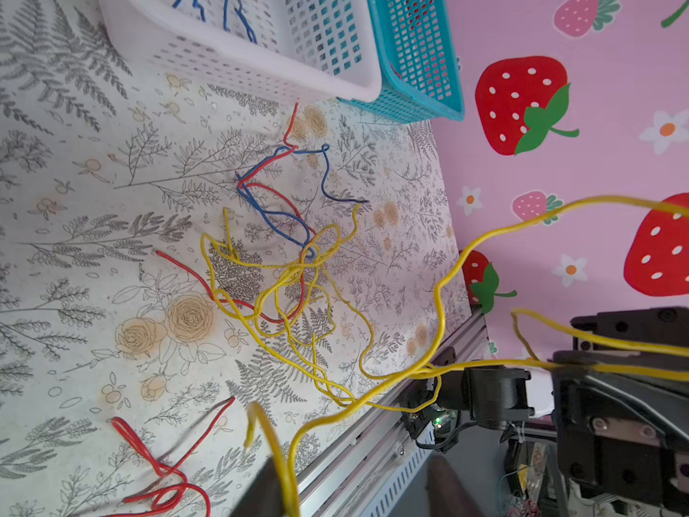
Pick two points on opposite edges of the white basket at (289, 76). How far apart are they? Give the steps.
True size ≈ 24.4 cm
Opposite edges: (112, 43), (375, 43)
Size in pixels = 375 − 112 = 263 px
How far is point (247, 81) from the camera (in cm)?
30.1
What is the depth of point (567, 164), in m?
0.629
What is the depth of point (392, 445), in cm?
46.0
